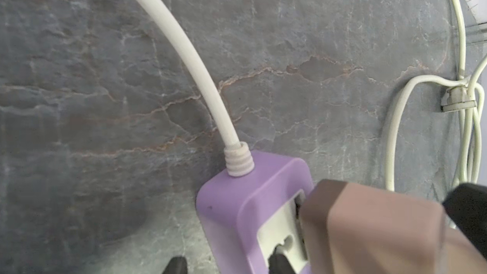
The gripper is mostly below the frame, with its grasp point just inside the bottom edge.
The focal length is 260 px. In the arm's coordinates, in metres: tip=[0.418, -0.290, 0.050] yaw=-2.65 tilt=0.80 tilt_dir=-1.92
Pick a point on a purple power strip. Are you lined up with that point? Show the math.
Purple power strip: pixel (223, 216)
Where the gripper would land, going straight down: (177, 243)
Error right in the image ≈ 0.009 m
Error up in the image ≈ 0.015 m
Image right, in the arm's axes = (cos(yaw), sin(yaw)) = (cos(-2.65), sin(-2.65)) = (-0.882, -0.472)
Image up, in the arm's axes = (-sin(yaw), cos(yaw)) = (0.472, -0.882)
Move = error right · image right + error up · image up = 0.009 · (-0.882, -0.472) + 0.015 · (0.472, -0.882) = (-0.001, -0.017) m
Goal = tip + move = (0.418, -0.290) + (-0.001, -0.017) = (0.417, -0.307) m
Distance to move = √((-0.001)² + (-0.017)²) = 0.017 m
Lined up (within 0.02 m)? 0.017 < 0.02, so yes
